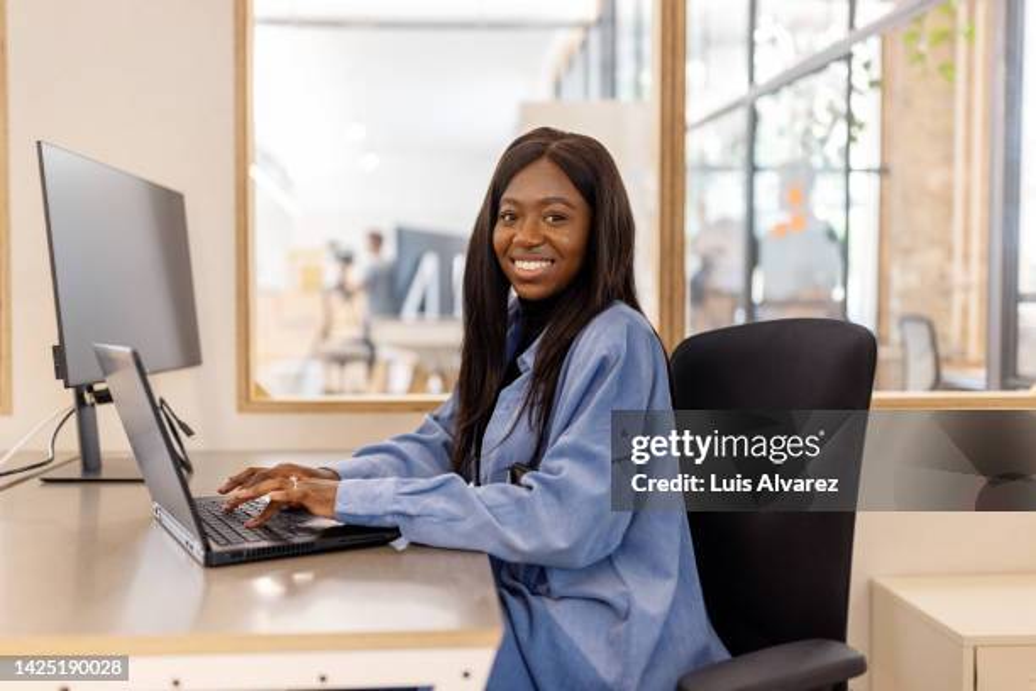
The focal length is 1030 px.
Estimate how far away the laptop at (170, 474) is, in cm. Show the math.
Edge pixels: (94, 347), (381, 546)
Physical size ≈ 43.0 cm
Size in the image = sqrt((381 - 94)^2 + (546 - 347)^2) = 349 px
Depth = focal length * physical size / size in the image = 1030 * 43.0 / 349 = 126.9 cm
